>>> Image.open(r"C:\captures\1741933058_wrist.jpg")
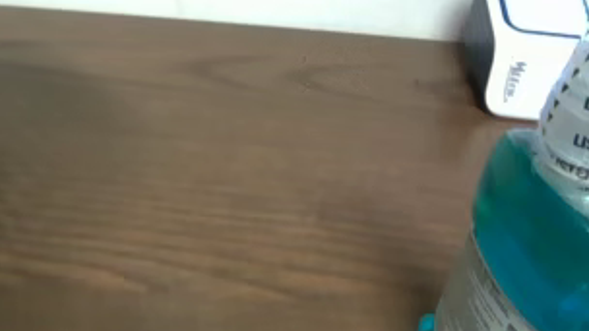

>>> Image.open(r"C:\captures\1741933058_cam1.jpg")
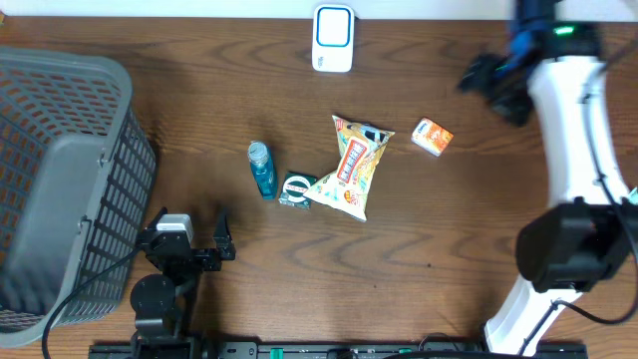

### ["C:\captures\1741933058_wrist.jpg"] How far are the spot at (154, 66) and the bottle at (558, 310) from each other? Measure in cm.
39 cm.

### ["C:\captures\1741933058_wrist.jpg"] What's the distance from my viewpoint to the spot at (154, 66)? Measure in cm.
51 cm.

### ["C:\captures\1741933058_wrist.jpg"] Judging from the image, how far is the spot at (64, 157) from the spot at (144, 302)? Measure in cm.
13 cm.

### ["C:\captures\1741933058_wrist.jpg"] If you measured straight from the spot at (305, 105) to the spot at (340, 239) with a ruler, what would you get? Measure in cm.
15 cm.

